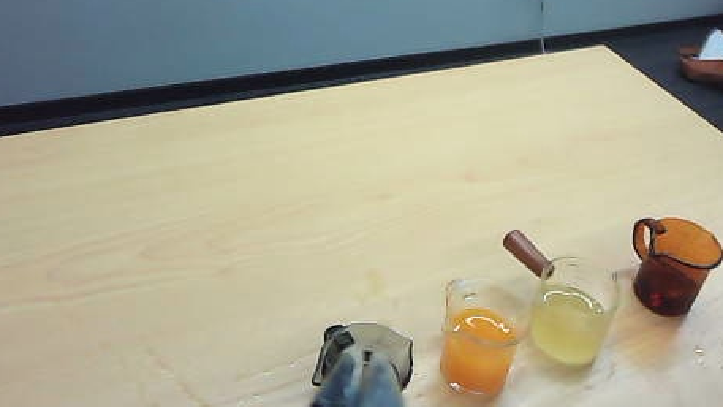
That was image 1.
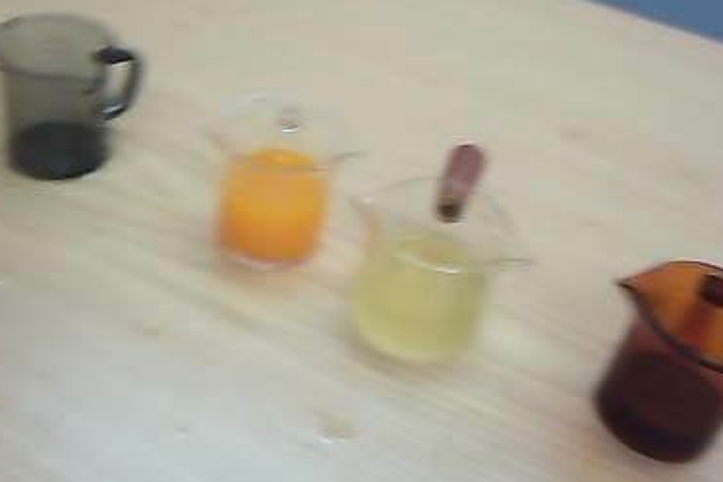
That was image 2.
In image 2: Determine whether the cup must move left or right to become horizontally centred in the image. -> Right
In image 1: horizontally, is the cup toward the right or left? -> Right
